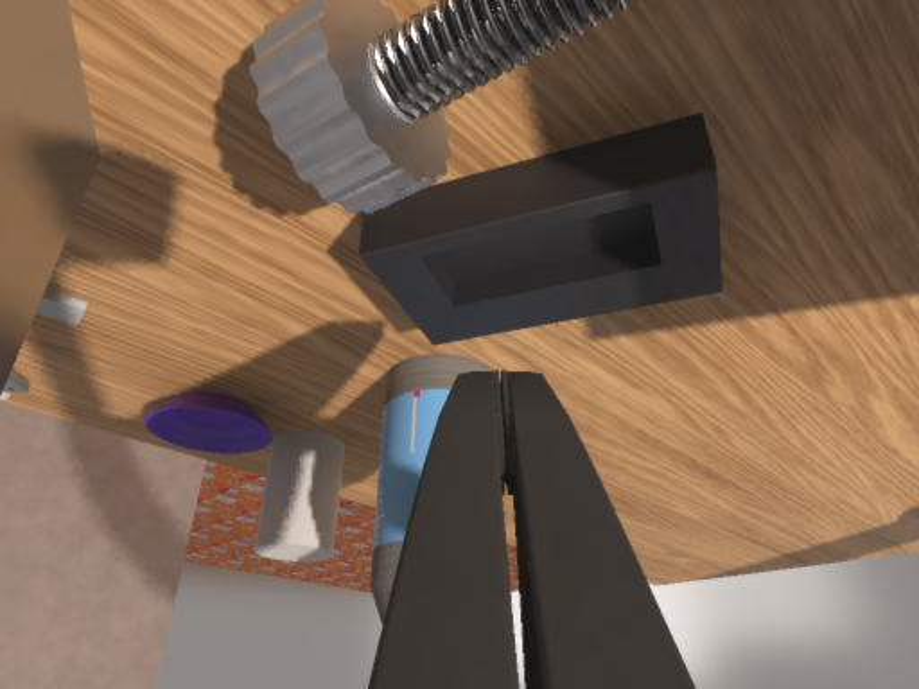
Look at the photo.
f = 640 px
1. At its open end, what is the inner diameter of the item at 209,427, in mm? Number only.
50
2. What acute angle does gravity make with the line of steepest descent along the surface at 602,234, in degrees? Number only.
90
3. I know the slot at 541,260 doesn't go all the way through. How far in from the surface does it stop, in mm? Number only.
9
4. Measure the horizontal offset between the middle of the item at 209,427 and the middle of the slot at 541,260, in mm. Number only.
185
